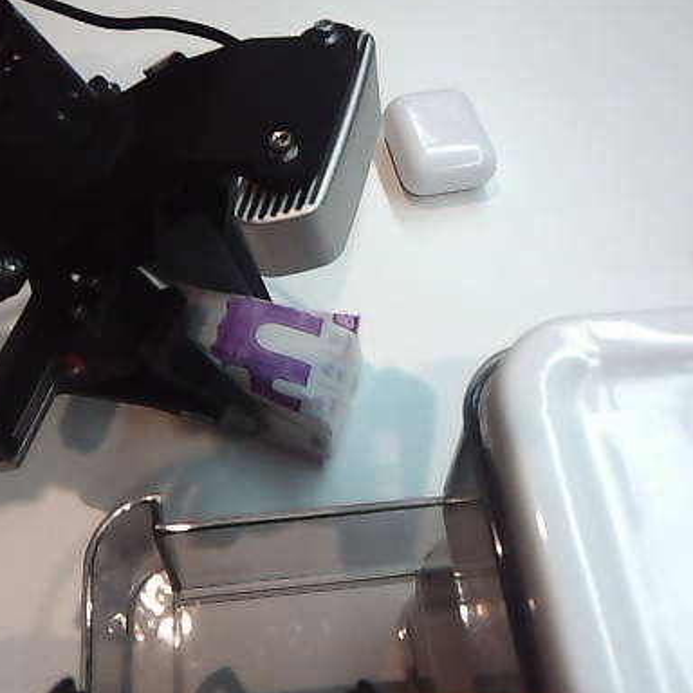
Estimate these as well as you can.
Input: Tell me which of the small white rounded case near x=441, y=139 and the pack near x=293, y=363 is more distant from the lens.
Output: small white rounded case
